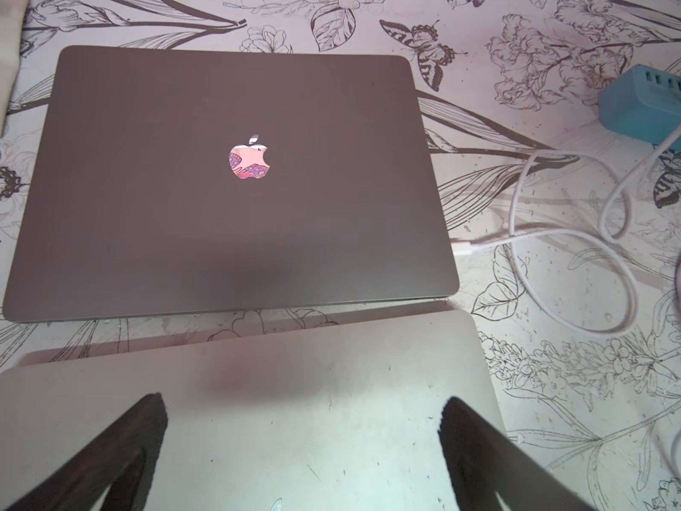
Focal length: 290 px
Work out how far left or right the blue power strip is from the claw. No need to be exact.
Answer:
right 31 cm
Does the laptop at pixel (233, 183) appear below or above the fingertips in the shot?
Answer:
above
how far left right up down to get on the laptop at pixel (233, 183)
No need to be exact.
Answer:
left 5 cm, up 3 cm
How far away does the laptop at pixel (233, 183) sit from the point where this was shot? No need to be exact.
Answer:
22 cm
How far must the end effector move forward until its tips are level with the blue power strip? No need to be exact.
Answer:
23 cm
